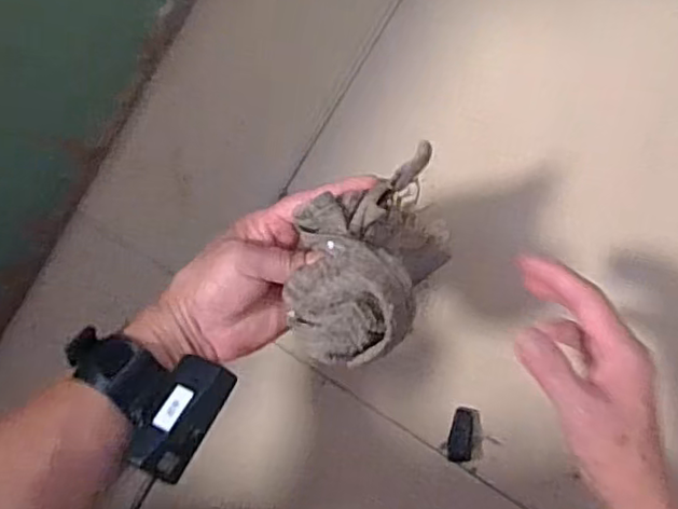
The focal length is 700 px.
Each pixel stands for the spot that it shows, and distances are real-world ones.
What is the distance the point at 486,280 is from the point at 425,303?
5.5cm

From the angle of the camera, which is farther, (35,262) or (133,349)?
(35,262)

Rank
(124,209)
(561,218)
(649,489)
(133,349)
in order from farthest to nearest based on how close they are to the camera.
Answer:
(124,209)
(561,218)
(133,349)
(649,489)

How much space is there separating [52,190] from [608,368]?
445mm

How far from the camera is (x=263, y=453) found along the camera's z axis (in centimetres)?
61.6

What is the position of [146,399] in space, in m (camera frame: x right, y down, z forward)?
(-0.109, 0.082, 0.398)

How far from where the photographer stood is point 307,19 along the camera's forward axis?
23.02 inches

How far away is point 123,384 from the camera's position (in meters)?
0.398

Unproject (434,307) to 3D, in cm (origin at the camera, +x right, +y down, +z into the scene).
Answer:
(8.0, 4.5, 57.9)

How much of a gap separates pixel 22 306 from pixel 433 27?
0.436 metres

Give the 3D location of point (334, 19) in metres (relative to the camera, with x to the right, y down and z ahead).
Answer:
(-0.003, -0.196, 0.583)

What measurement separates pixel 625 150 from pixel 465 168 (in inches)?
5.11

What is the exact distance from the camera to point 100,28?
515 mm

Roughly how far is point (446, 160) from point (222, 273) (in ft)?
0.787

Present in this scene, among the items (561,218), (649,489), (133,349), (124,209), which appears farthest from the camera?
(124,209)

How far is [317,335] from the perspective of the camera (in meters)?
0.401

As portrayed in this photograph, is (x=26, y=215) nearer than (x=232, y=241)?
No

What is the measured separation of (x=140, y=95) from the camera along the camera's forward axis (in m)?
0.596

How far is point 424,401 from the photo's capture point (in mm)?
588

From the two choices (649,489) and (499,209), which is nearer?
(649,489)

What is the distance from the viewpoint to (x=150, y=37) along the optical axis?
565mm

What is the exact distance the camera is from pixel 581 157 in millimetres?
558

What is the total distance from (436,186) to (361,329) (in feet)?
0.680
